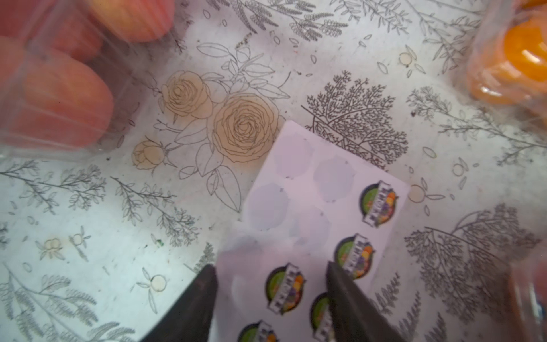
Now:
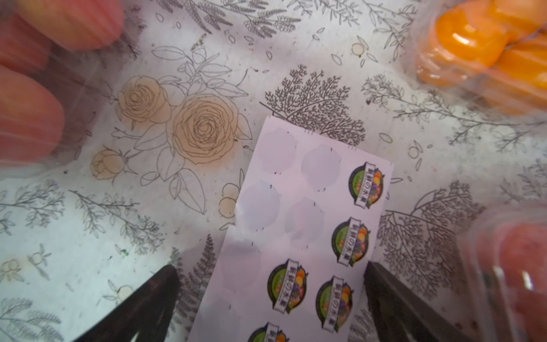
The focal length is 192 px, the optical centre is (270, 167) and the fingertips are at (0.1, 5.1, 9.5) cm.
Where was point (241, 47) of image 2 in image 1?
[286, 49]
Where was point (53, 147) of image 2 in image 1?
[101, 134]
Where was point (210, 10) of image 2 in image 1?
[257, 10]
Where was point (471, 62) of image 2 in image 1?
[539, 82]
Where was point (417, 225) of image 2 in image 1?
[457, 245]
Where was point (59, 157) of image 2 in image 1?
[102, 144]
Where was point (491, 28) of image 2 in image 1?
out of view
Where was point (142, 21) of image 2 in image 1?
[189, 17]
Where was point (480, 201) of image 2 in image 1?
[528, 228]
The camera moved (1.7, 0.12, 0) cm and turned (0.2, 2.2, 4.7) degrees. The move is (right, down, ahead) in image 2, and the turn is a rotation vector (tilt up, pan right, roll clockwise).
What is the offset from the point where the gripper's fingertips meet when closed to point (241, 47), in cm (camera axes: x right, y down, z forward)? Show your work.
Same point in image 1: (286, 49)
Lens distortion: small
Without the rotation = (286, 49) rotated by (-0.2, -2.2, -4.7) degrees = (269, 49)
Parallax in x = 269 - 241 = 28 px
Pixels from centre = 269 - 270 = -1 px
Depth = (focal length · move right - pixels from centre · move ahead) / parallax = (192 · 1.7 - (-1) · 0) / 28 = (326.4 - 0) / 28 = 326.4 / 28 = 11.7 cm
Right of the camera ≈ -1.7 cm
Down from the camera ≈ -6.9 cm
Offset = (right, down, depth) - fingertips = (-1.7, -6.9, 11.7) - (0.1, 5.1, 9.5) = (-1.8, -12.0, 2.2) cm
Would closing now pinch that exact spot? no
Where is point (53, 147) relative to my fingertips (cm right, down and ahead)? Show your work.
Same point in image 1: (101, 134)
Lens distortion: small
Without the rotation = (101, 134) rotated by (-0.2, -2.2, -4.7) degrees = (85, 148)
Parallax in x = 85 - 53 = 32 px
Pixels from centre = 85 - 270 = -185 px
Depth = (focal length · move right - pixels from centre · move ahead) / parallax = (192 · 1.7 - (-185) · 0) / 32 = (326.4 - 0) / 32 = 326.4 / 32 = 10.2 cm
Right of the camera = (x - centre x) · depth / focal length = (53 - 270) · 10.2 / 192 = -11.5 cm
Down from the camera = (y - centre y) · depth / focal length = (147 - 167) · 10.2 / 192 = -1.1 cm
Offset = (right, down, depth) - fingertips = (-11.5, -1.1, 10.2) - (0.1, 5.1, 9.5) = (-11.6, -6.2, 0.7) cm
Would closing now pinch that exact spot? no
